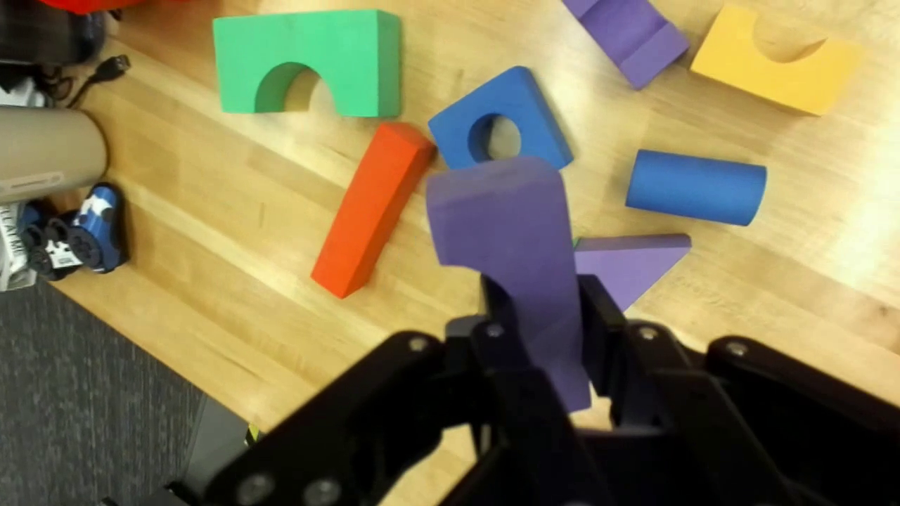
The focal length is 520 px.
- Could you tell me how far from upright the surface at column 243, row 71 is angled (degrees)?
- ~89°
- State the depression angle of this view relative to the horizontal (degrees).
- ~63°
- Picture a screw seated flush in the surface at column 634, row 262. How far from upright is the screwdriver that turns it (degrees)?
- ~10°
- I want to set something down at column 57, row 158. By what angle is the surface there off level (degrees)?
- ~85°
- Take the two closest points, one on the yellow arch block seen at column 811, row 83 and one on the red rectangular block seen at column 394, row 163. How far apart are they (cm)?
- ~18cm
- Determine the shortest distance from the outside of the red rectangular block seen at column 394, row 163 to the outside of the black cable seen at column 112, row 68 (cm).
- ~28cm
